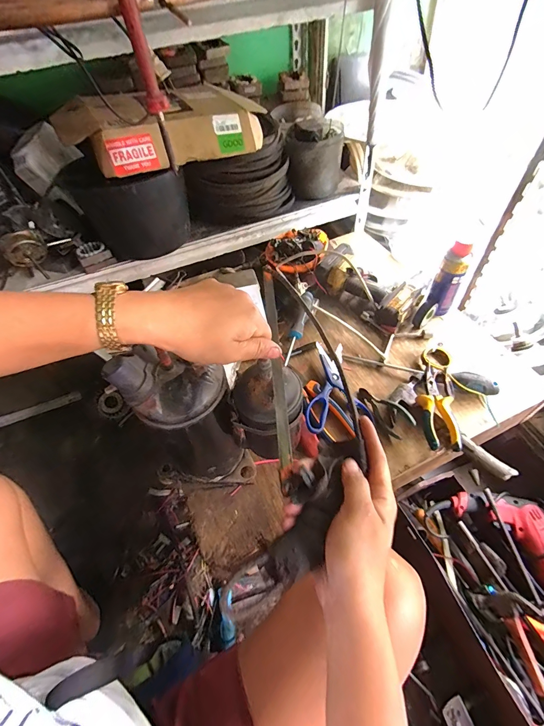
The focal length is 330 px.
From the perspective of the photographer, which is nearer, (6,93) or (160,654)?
(160,654)

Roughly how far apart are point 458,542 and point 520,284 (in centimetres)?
64.2

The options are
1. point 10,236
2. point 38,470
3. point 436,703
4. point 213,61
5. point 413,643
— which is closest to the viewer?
point 413,643

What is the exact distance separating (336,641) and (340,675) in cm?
1.8

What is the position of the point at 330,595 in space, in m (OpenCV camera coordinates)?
(0.044, 0.173, 0.247)

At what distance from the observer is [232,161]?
2.302 feet

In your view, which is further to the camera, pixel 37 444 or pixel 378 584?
pixel 37 444

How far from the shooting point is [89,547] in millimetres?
784

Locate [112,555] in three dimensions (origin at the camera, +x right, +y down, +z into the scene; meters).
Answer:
(-0.372, 0.448, 0.771)

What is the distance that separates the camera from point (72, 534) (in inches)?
31.55

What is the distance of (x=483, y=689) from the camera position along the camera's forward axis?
0.54 metres

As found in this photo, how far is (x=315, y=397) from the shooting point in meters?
0.58

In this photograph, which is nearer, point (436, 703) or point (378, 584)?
point (378, 584)

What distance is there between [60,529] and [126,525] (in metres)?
0.16

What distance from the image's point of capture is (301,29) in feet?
2.88

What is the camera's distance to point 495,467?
0.49 meters

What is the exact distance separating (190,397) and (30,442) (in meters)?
0.85

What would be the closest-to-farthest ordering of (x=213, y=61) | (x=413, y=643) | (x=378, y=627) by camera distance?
(x=378, y=627)
(x=413, y=643)
(x=213, y=61)

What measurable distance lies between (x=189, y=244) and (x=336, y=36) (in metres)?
0.76

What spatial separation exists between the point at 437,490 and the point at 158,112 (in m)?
0.87

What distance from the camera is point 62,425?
959mm

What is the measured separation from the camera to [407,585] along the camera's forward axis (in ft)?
1.14

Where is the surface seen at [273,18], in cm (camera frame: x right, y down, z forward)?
(0.2, -58.0, 55.7)
